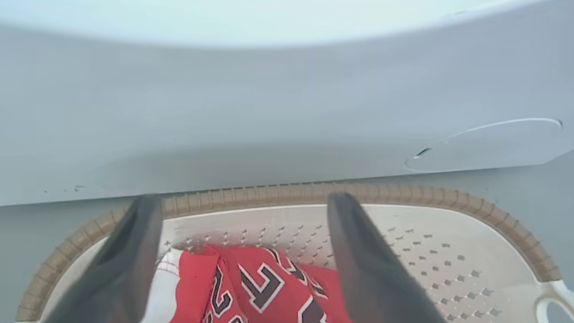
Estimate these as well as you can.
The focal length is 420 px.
Answer this for the image: the surface at (x=492, y=289) closer to the camera than the surface at (x=498, y=33)? Return a boolean.
Answer:
False
I'd like the distance from the camera to the basket near (x=479, y=263). No need to be exact. Tell me briefly.
Answer:
The camera is 29cm from the basket near (x=479, y=263).
Could you figure out which of the surface at (x=376, y=306) and the surface at (x=149, y=118) is farther away? Tell me briefly.
Answer:
The surface at (x=149, y=118), I'd say.
The surface at (x=281, y=309) is less than 20cm from camera, true? Return a boolean.
Answer:
False
Of the surface at (x=26, y=48) and the surface at (x=521, y=47), which has the smaller depth? Tell me briefly.
Answer:
The surface at (x=26, y=48) is closer to the camera.
